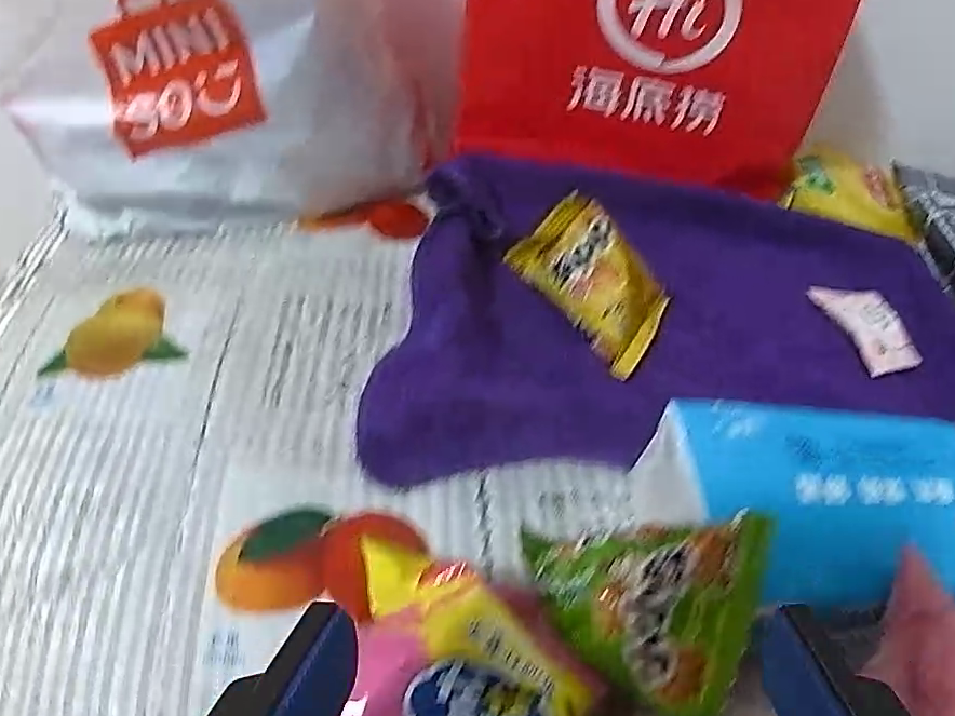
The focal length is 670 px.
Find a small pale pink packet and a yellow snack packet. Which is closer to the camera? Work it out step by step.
Small pale pink packet: pixel (870, 329), depth ≈ 37.3 cm
Yellow snack packet: pixel (589, 273), depth ≈ 31.1 cm
Compare the depths: 31.1 < 37.3
Answer: yellow snack packet
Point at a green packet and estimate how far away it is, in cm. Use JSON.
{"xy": [659, 608], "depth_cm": 18.3}
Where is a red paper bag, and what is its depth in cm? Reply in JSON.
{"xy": [659, 3], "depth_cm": 31.5}
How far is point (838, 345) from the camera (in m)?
0.377
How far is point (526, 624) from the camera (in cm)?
17.9
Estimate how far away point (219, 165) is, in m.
0.310
